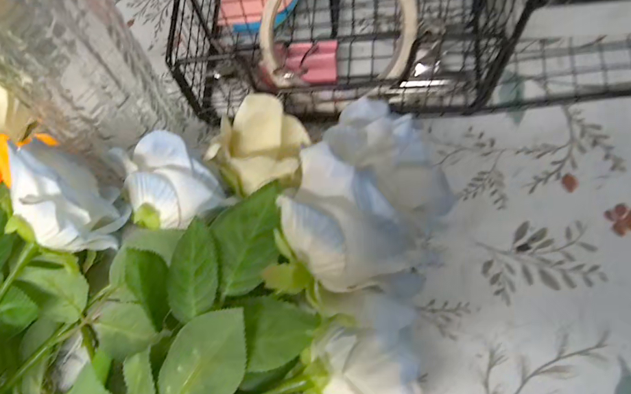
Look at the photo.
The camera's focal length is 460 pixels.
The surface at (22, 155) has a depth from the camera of 8.8 inches.
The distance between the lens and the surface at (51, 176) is 8.8 inches.
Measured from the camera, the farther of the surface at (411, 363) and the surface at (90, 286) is the surface at (90, 286).
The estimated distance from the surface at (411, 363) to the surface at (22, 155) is 8.6 inches.
